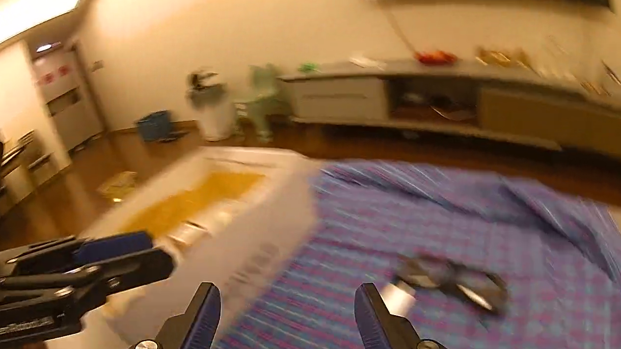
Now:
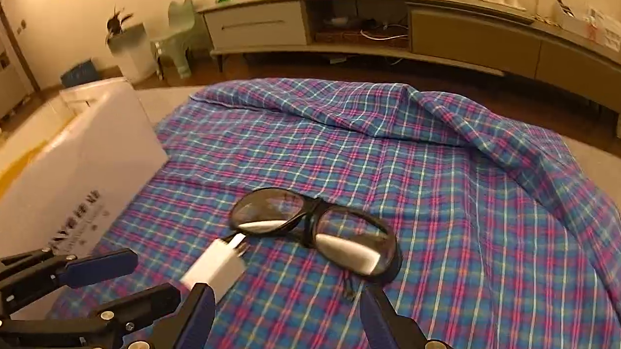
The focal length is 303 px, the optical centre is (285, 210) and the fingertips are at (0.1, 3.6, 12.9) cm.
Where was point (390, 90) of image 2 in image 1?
[487, 178]
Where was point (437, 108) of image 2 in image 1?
[524, 195]
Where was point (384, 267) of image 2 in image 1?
[499, 306]
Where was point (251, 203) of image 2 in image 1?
[408, 264]
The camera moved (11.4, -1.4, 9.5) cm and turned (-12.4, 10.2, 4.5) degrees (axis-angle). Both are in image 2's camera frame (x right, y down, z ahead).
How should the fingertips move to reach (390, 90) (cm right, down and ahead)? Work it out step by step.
Match in image 1: (487, 178)
Lens distortion: too large to triangulate
Depth ≈ 28.9 cm
Right of the camera ≈ 11.1 cm
Down from the camera ≈ -12.7 cm
From the fingertips = (right, down, depth) − fingertips = (11.1, -12.7, 28.9) − (0.1, 3.6, 12.9) = (11.0, -16.3, 16.0) cm
Between the fingers? no
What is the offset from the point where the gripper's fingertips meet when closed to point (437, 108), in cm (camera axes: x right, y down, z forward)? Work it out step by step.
Match in image 1: (524, 195)
Lens distortion: too large to triangulate
Depth ≈ 26.0 cm
Right of the camera ≈ 15.1 cm
Down from the camera ≈ -10.0 cm
From the fingertips = (right, down, depth) − fingertips = (15.1, -10.0, 26.0) − (0.1, 3.6, 12.9) = (15.0, -13.6, 13.1) cm
Between the fingers? no
